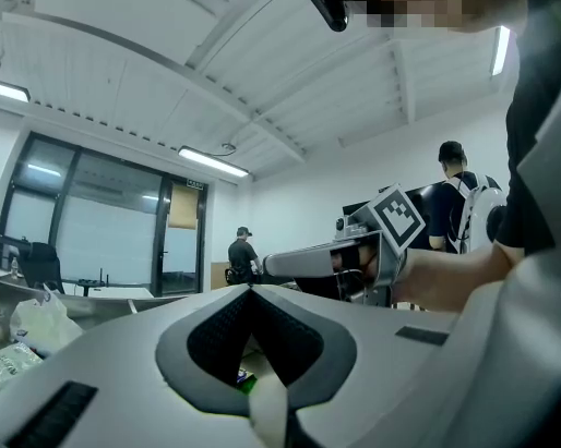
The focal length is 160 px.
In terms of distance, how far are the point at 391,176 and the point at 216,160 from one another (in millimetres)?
2491

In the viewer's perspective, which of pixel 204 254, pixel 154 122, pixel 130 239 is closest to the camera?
pixel 154 122

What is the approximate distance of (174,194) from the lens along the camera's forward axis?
2601 millimetres

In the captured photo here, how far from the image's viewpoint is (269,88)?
1.534m

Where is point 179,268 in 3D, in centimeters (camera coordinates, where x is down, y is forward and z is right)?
(84.8, 258.6, -176.6)

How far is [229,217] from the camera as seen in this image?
326.5 cm

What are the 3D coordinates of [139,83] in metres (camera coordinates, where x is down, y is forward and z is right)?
(-1.531, 1.000, -1.507)

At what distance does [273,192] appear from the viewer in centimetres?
321.0

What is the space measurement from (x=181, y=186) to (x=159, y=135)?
1.058 m

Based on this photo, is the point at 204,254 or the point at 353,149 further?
the point at 204,254

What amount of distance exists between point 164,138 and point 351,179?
10.044ft

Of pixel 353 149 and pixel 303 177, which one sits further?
pixel 303 177

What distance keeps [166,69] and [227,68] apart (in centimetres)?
62.2

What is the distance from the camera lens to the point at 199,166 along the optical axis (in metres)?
2.740

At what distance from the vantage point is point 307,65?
1.258m

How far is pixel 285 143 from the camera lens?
2.393 metres

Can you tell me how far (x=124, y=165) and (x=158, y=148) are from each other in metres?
0.671

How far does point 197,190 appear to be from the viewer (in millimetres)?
2973

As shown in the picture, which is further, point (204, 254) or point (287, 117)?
point (204, 254)

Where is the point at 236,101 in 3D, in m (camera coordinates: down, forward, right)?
(-1.467, 1.604, -0.493)

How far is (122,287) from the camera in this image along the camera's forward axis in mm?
1821

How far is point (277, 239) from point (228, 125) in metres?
2.078

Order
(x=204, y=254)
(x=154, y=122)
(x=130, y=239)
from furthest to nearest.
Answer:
(x=204, y=254), (x=130, y=239), (x=154, y=122)
